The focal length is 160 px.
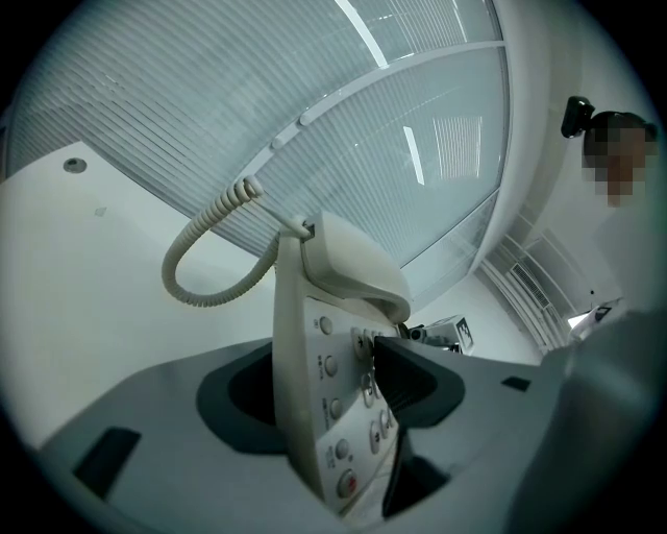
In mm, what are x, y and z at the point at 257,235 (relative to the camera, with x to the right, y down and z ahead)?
(-281, -112, 542)

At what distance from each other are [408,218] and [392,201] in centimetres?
17.5

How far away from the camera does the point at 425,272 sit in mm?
1401

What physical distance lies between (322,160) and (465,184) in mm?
885

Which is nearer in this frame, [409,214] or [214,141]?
[214,141]

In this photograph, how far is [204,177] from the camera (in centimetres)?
33.3

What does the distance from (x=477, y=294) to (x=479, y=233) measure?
6.190 ft

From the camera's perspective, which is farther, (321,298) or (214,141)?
(214,141)

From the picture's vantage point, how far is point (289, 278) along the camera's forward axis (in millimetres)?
71

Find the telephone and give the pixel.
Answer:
[335,365]

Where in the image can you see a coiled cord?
[171, 261]

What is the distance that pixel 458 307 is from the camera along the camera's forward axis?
97.76 inches

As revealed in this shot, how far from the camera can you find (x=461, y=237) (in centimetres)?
118.7

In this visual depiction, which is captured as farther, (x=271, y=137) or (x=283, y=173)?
(x=283, y=173)

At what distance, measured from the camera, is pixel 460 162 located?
1.953 ft

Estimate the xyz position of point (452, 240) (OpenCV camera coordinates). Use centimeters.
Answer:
(102.0, -21.6, 115.8)

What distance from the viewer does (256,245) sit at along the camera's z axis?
0.57m

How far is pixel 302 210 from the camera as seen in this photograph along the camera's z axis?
0.54 meters

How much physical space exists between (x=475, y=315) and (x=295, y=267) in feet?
11.97
